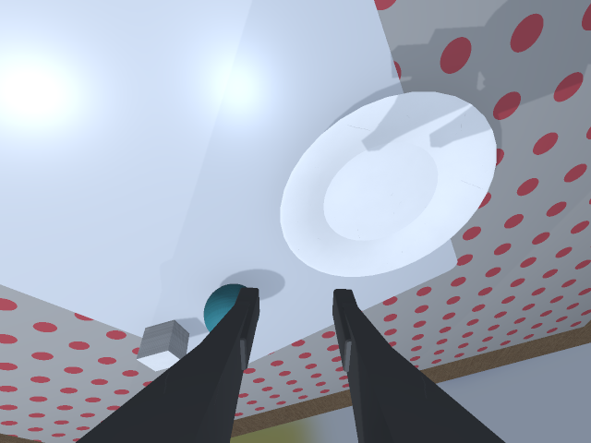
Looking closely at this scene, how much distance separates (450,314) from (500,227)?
18.6 centimetres

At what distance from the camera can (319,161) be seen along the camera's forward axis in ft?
0.654

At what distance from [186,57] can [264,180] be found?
9.6 centimetres

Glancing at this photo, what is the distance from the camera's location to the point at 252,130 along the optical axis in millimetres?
190

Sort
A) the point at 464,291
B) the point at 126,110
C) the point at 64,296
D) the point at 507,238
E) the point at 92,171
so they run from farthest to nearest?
the point at 464,291 → the point at 507,238 → the point at 64,296 → the point at 92,171 → the point at 126,110

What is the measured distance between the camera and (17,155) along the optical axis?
0.578 feet

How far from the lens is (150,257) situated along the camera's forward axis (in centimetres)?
25.1

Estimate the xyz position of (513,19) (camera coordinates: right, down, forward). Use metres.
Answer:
(0.140, -0.129, 0.171)

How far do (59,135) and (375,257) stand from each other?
0.279 meters

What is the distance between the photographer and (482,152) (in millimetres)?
214

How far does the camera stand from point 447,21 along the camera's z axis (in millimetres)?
166

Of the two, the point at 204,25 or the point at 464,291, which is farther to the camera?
the point at 464,291

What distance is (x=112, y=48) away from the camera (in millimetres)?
149

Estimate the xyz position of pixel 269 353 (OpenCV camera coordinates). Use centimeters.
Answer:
(-4.1, 20.6, 41.4)

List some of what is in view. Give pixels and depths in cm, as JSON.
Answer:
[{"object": "block", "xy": [162, 345], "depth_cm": 29.7}, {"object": "plate", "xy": [388, 184], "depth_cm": 23.4}]

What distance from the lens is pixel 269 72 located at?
0.552 feet

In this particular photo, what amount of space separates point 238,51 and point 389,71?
0.324 feet

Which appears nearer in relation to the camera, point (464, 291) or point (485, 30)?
point (485, 30)
